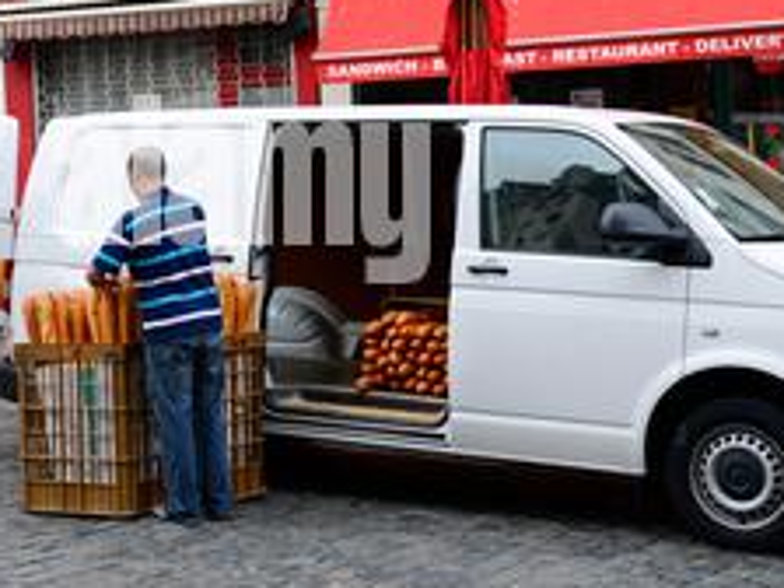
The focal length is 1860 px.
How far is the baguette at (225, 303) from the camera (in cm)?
859.4
